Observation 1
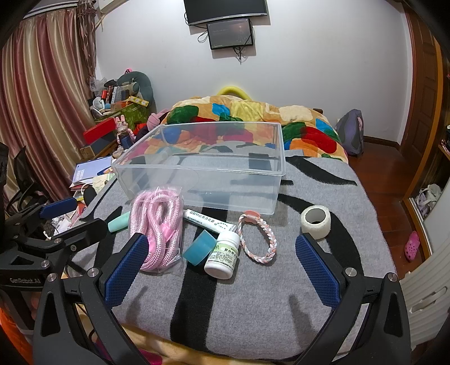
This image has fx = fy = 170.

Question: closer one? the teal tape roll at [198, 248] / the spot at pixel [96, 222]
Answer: The spot at pixel [96, 222]

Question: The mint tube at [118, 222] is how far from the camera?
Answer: Approximately 23.0 cm

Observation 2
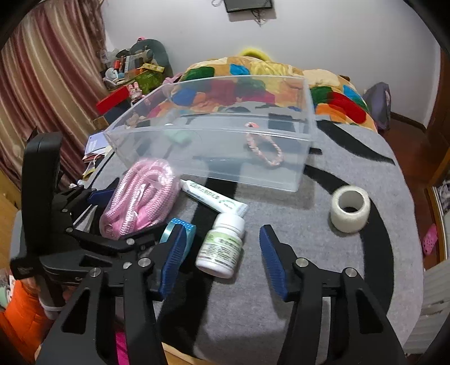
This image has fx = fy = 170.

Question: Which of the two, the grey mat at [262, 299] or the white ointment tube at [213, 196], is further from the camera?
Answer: The white ointment tube

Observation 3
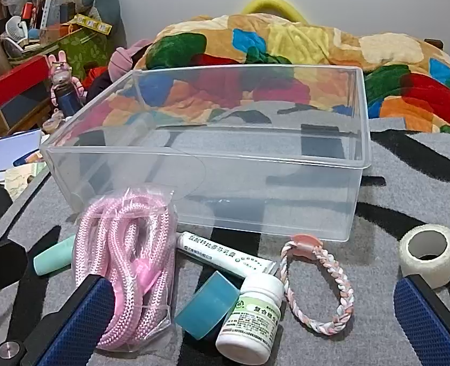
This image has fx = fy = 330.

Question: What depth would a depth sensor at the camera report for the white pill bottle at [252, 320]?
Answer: Approximately 15.8 cm

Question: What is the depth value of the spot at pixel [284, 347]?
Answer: Approximately 16.9 cm

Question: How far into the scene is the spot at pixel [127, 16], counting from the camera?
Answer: Approximately 174.6 cm

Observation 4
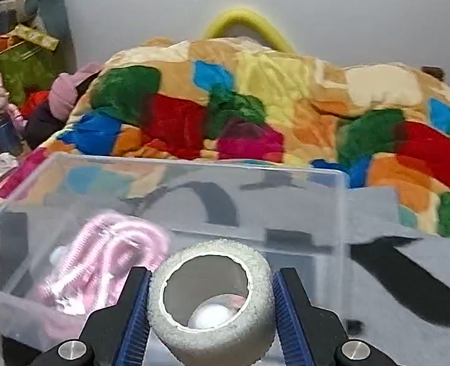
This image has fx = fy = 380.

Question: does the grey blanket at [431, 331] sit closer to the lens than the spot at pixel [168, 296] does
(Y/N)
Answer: N

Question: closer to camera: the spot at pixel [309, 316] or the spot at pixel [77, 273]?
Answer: The spot at pixel [309, 316]

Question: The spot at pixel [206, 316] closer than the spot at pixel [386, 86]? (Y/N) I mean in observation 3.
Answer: Y

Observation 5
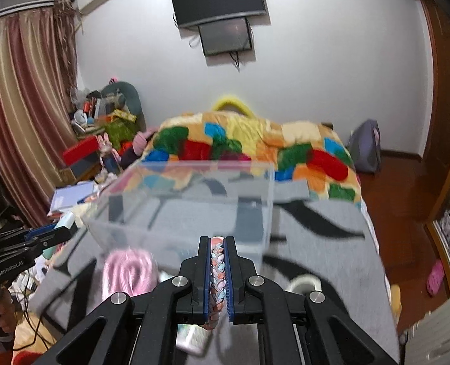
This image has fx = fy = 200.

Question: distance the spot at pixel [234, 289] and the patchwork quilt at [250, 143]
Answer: Approximately 81.6 cm

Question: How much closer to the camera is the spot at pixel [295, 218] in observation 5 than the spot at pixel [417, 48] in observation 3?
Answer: 42.0 cm

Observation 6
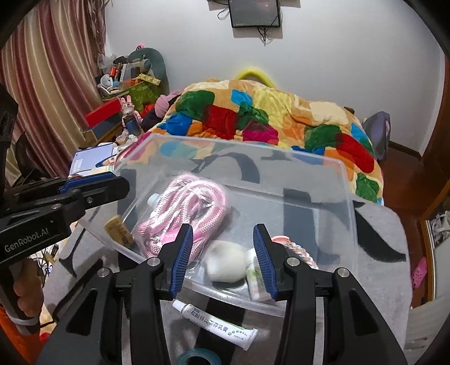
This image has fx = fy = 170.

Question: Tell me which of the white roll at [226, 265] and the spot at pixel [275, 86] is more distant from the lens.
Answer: The spot at pixel [275, 86]

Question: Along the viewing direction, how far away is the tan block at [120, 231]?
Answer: Approximately 17.9 cm

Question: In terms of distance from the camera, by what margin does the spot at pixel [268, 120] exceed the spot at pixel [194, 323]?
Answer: Approximately 53.4 cm

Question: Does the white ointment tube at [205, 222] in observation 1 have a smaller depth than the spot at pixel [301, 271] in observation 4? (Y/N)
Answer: Y

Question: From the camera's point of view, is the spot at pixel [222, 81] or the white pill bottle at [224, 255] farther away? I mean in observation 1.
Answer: The spot at pixel [222, 81]

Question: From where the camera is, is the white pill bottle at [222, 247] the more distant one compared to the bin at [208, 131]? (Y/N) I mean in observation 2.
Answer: N

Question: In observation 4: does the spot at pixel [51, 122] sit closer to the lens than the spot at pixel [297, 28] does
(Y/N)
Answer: Y

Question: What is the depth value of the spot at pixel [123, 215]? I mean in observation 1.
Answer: Approximately 23.8 cm

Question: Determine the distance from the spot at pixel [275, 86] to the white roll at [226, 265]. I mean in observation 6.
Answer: Approximately 161.0 cm

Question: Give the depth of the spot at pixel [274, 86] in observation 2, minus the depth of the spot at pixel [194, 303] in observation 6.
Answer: 7.6 cm

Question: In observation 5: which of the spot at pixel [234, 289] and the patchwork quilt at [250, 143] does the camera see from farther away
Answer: The patchwork quilt at [250, 143]

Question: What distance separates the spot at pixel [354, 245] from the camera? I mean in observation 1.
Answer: Approximately 16.2 cm

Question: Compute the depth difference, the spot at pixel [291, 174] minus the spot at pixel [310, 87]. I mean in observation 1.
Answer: Approximately -104.0 cm

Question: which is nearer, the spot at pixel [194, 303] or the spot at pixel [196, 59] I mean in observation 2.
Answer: The spot at pixel [194, 303]

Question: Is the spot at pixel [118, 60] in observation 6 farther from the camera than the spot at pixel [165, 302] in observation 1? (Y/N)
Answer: Y

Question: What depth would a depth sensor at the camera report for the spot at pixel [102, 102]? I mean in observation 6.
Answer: Approximately 135.2 cm

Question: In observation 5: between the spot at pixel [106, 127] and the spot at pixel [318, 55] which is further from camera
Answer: The spot at pixel [106, 127]

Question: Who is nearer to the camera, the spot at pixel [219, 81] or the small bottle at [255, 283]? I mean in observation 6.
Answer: The small bottle at [255, 283]

